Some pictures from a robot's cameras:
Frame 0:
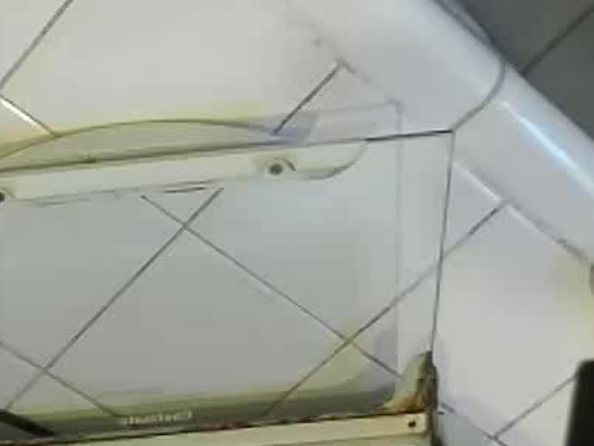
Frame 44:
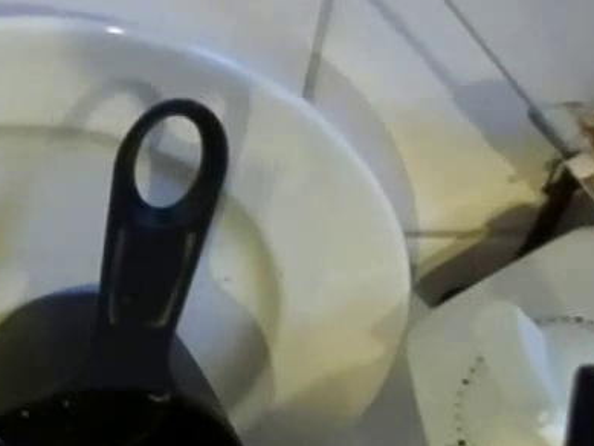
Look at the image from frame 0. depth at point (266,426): 23 inches
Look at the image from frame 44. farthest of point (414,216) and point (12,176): Point (414,216)
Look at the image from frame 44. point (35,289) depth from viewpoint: 12 inches
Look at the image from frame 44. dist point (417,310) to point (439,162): 2 inches
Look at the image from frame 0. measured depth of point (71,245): 21 inches
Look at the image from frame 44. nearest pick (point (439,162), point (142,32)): Point (142,32)
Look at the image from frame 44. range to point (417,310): 14 inches
